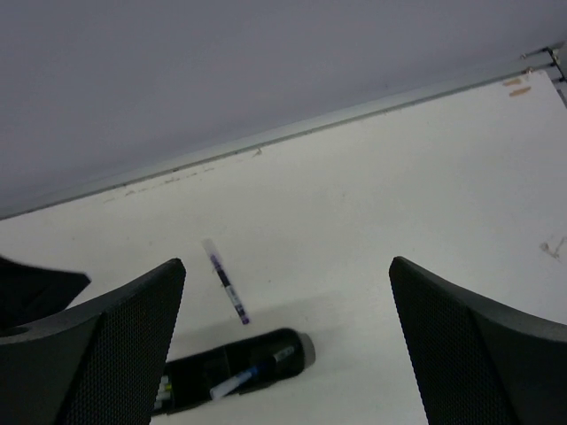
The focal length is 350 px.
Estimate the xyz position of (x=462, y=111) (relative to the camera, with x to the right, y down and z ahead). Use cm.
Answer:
(25.7, -15.9, 51.5)

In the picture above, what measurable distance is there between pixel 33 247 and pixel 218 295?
0.361m

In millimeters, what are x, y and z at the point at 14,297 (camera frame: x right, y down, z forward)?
(-223, 65, 278)

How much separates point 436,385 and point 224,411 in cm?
42.6

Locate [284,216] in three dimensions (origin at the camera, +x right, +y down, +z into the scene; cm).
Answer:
(-0.8, -0.2, 52.1)

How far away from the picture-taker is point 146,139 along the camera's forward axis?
1.804 feet

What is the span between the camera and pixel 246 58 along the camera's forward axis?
0.440 m

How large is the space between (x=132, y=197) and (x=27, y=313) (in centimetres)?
33.1

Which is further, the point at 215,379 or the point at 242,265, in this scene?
the point at 242,265

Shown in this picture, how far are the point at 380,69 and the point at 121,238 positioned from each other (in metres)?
0.483

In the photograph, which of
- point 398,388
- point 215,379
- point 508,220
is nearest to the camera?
point 215,379

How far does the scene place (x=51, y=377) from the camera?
6.6cm

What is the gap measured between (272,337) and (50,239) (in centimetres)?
45.9

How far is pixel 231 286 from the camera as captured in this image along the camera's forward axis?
1.646 feet

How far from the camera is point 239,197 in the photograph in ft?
1.792

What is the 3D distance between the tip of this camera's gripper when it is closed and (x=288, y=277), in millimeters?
348

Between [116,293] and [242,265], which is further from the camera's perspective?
[242,265]

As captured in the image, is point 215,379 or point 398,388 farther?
point 398,388

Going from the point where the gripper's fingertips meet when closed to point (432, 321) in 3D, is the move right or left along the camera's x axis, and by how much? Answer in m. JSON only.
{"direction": "right", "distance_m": 0.044}

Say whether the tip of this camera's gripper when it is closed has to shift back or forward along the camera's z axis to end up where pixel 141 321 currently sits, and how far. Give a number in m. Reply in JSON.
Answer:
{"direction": "back", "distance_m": 0.045}

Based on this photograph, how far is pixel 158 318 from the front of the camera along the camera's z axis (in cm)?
11.8

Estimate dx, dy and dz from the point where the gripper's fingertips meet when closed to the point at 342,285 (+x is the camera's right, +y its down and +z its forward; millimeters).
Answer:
(72, 74, 323)

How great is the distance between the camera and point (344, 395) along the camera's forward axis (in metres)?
0.430

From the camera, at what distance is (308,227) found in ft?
1.667

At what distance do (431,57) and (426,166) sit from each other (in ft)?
0.527

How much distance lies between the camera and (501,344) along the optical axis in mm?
70

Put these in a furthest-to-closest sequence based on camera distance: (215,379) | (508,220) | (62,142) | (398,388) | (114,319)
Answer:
(62,142), (508,220), (398,388), (215,379), (114,319)
